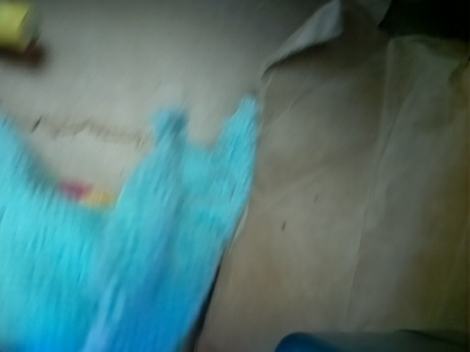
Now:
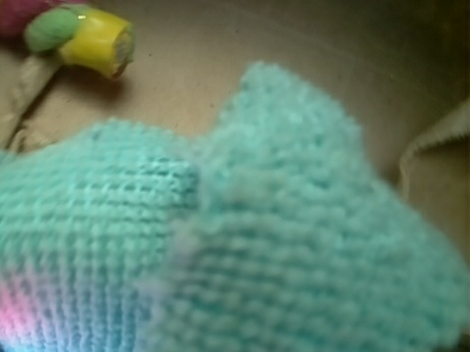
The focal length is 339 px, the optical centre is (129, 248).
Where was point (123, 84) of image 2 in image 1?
[42, 50]
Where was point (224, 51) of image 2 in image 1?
[114, 9]
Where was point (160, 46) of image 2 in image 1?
[64, 14]
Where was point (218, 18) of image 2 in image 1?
out of view
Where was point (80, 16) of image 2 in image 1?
out of view
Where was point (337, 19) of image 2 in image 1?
out of view
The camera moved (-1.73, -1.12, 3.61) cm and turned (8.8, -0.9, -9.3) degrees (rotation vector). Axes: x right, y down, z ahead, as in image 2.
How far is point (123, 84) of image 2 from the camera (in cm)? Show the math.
Same point in image 1: (42, 50)
Lens distortion: too large to triangulate
Depth ≈ 8.7 cm
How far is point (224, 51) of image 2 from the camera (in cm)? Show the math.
Same point in image 1: (114, 9)
Lens distortion: too large to triangulate
Depth ≈ 9.0 cm
